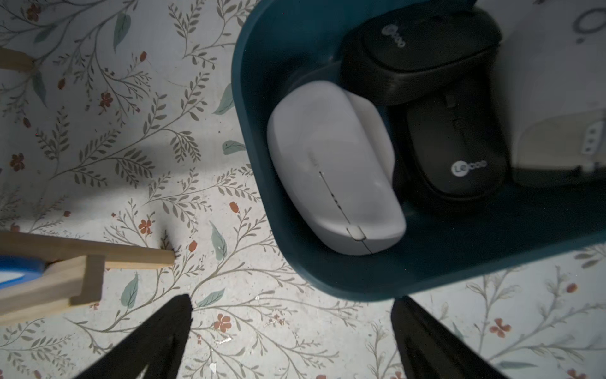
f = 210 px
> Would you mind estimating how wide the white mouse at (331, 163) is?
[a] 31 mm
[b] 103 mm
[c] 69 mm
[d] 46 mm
c
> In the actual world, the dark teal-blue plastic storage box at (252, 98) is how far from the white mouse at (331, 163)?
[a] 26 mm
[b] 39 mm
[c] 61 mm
c
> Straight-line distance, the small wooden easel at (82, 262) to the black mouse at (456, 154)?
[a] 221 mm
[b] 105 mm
a
